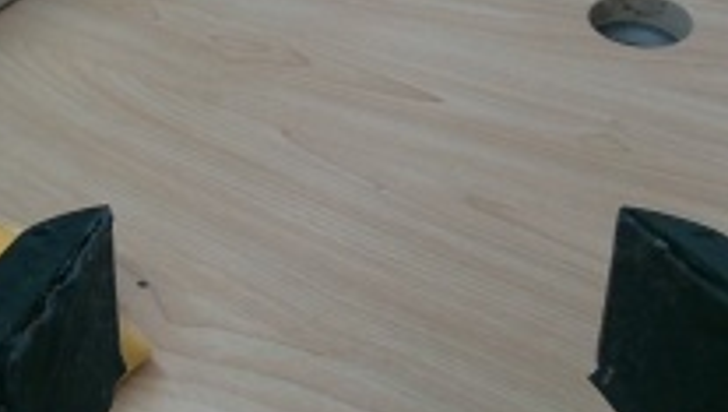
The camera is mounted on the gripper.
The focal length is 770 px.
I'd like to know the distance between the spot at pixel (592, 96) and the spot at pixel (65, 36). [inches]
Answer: Around 10.9 in, point to point.
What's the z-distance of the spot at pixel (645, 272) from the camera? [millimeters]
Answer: About 92 mm.
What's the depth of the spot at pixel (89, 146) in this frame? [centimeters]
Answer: It's roughly 34.5 cm from the lens.
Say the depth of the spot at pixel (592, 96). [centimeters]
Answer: The camera is 35.8 cm from the spot at pixel (592, 96).
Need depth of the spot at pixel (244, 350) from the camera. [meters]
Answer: Its depth is about 0.267 m.
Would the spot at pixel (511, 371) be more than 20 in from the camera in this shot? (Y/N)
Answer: N
